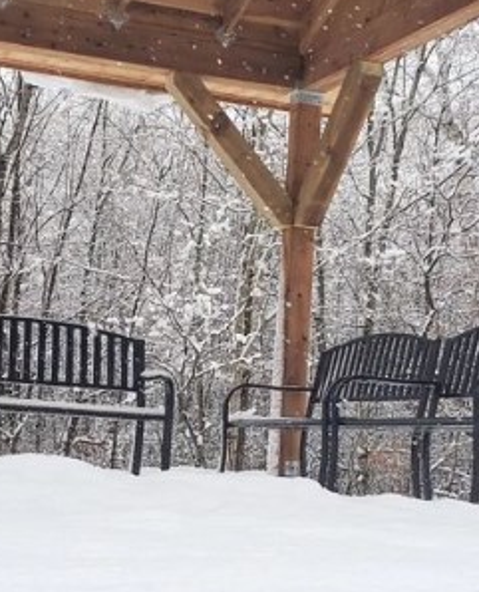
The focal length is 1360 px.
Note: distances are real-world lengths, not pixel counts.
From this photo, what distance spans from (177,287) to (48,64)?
257 inches

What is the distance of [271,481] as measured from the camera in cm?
553

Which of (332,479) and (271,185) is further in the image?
(271,185)

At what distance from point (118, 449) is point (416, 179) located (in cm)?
444

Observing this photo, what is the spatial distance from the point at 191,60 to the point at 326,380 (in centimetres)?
214

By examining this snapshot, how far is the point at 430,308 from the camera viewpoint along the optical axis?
12862 mm

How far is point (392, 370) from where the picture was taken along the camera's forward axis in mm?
7328

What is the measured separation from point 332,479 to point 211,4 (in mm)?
3419

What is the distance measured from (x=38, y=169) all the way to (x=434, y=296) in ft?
14.0

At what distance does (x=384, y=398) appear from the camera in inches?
284

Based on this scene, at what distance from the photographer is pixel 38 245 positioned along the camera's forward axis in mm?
15083

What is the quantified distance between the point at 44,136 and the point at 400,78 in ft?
14.8

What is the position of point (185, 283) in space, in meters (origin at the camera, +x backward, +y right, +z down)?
(-15.01, -0.59, -0.14)

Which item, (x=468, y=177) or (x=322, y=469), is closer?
(x=322, y=469)

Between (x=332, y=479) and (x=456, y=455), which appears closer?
(x=332, y=479)

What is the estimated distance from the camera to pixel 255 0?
27.4 ft

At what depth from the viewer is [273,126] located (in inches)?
558

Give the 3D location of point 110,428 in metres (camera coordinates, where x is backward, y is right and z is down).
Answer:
(-14.74, -1.39, 1.41)

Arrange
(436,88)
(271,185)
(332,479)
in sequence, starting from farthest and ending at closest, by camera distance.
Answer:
(436,88)
(271,185)
(332,479)

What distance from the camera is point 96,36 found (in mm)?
8165

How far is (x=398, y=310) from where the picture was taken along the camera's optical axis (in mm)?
14132

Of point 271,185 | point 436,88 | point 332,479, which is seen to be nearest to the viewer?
point 332,479

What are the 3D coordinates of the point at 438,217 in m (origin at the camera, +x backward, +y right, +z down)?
(-13.25, 1.93, -0.76)
